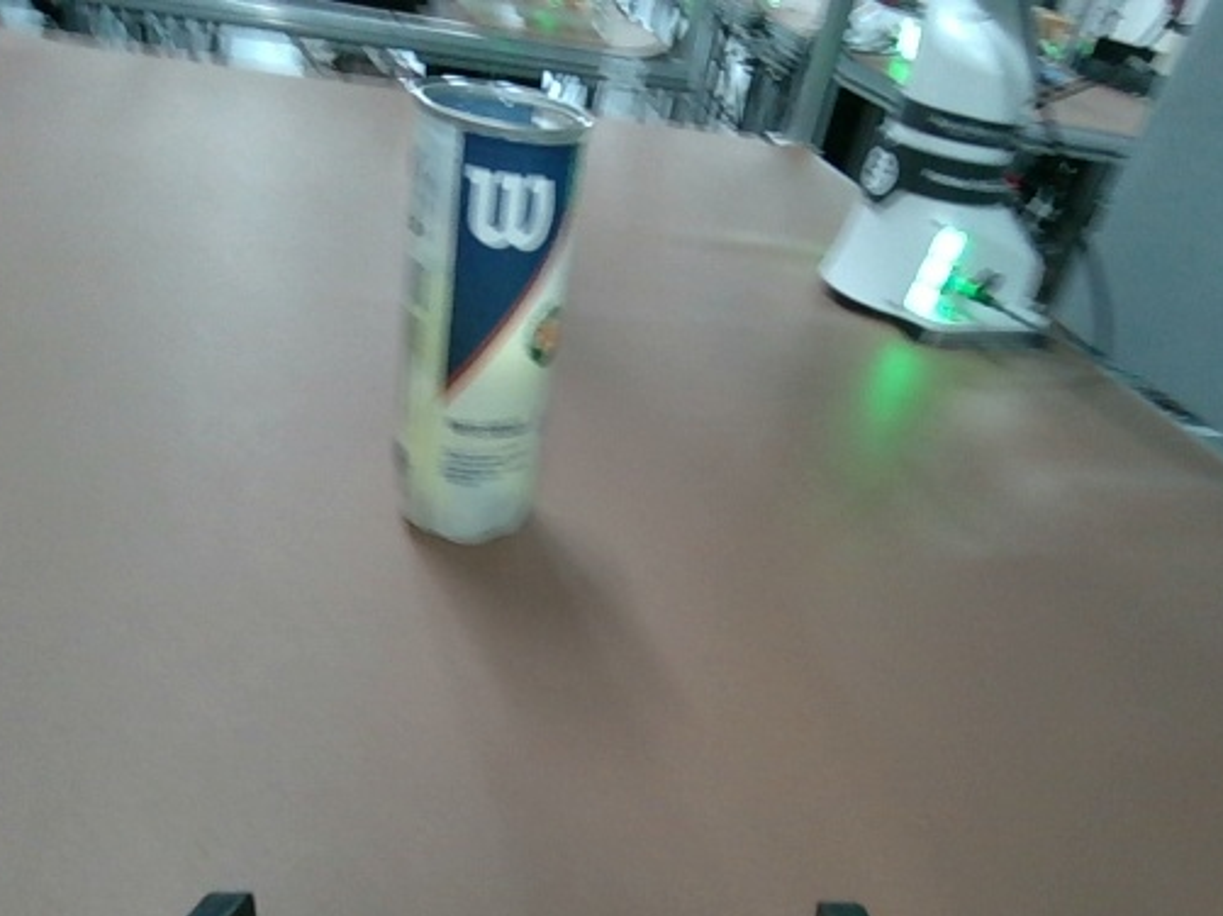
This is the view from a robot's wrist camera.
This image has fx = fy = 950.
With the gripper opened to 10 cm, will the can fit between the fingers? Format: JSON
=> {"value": true}
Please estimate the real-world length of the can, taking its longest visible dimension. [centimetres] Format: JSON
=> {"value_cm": 21.7}
